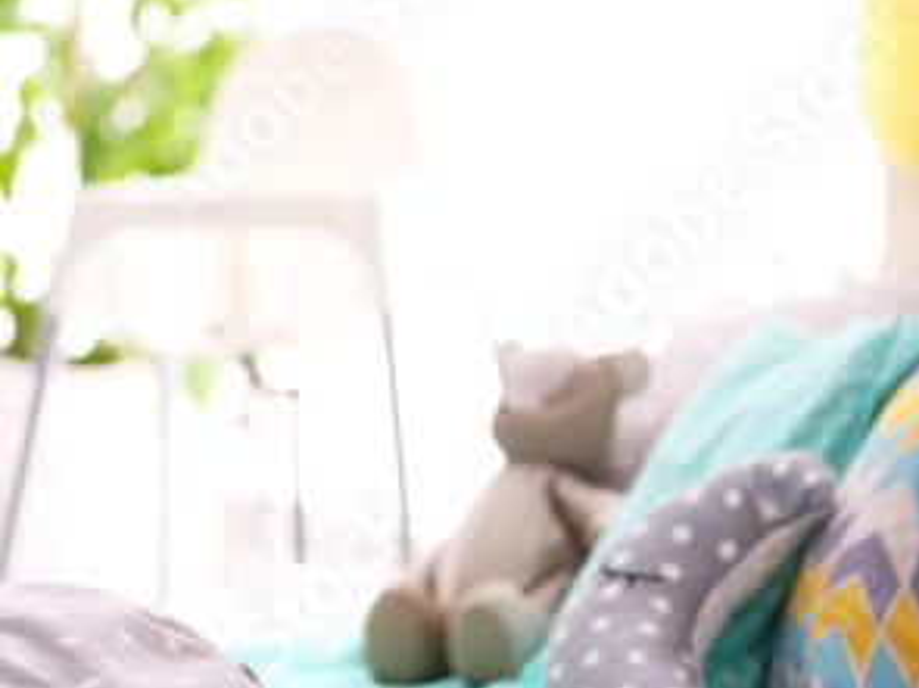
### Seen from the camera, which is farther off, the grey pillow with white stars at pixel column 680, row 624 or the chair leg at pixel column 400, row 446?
chair leg

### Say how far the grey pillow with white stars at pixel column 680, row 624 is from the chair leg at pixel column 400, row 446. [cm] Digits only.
144.8

